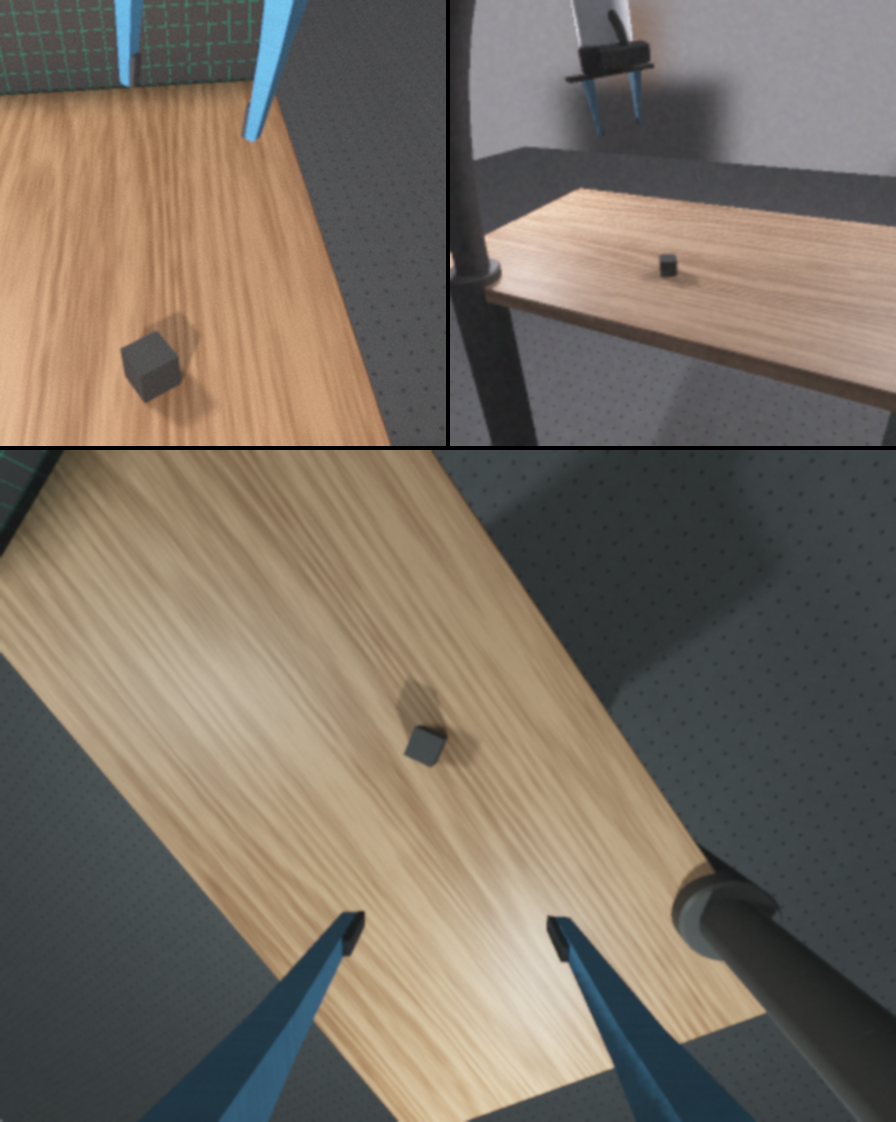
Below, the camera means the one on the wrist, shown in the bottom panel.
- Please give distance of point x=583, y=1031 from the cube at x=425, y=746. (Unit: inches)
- 15.5 inches
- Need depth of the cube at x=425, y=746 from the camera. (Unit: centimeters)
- 32.8 centimeters
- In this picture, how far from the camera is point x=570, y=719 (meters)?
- 0.330 meters
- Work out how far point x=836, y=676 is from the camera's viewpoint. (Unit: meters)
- 1.031 meters
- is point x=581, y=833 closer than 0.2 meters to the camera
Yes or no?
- no
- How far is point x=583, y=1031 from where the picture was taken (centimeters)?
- 40.8 centimeters
